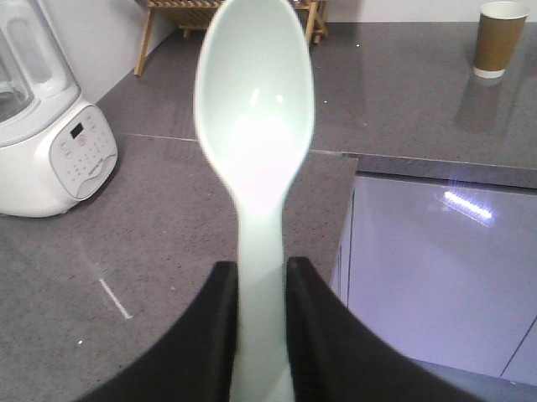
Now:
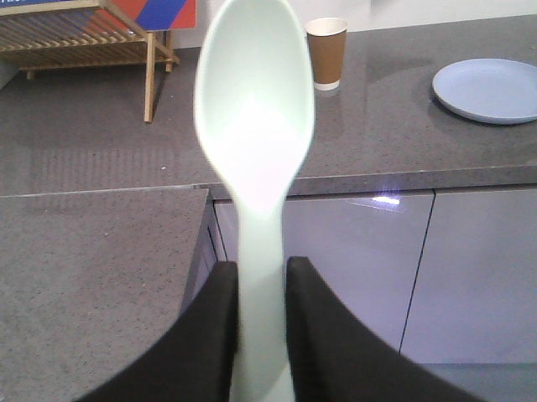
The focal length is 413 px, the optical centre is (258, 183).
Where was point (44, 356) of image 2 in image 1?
hidden
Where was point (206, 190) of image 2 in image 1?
[356, 159]
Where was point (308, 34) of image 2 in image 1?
[482, 16]
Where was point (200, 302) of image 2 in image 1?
on the gripper
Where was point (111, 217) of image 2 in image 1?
hidden
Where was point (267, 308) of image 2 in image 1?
moved
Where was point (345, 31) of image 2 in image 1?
[525, 18]
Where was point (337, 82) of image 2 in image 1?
[502, 71]
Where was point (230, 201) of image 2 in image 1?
[374, 175]
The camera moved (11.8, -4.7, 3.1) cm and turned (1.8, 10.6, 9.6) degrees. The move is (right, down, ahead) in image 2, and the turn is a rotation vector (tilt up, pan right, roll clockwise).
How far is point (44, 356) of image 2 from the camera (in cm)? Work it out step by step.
Same point in image 1: hidden, so can't triangulate
Depth ≈ 51.8 cm
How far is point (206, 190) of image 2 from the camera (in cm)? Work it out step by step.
Same point in image 1: (356, 159)
Lens distortion: small
Without the rotation = (356, 159) rotated by (-1.8, -10.6, -9.6) degrees = (274, 163)
Parallax in x = 274 - 206 = 68 px
Pixels from centre = 274 - 258 = 16 px
Depth = (focal length * move right - pixels from centre * move ahead) / parallax = (413 * 11.8 - 16 * 3.1) / 68 = (4873.4 - 49.6) / 68 = 4823.8 / 68 = 70.9 cm
